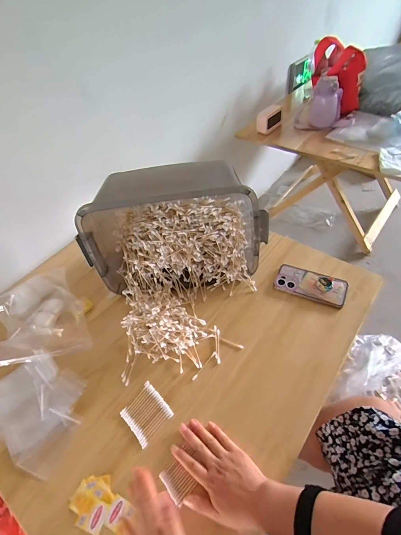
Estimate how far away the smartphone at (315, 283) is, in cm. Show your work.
Edge pixels: (276, 276), (346, 296)
Real size across the view: about 17.2 cm
Size in the image = sqrt((346 - 276)^2 + (296 - 276)^2) = 73 px
Focal length: about 300 px
Depth = focal length * real size / size in the image = 300 * 17.2 / 73 = 70.7 cm
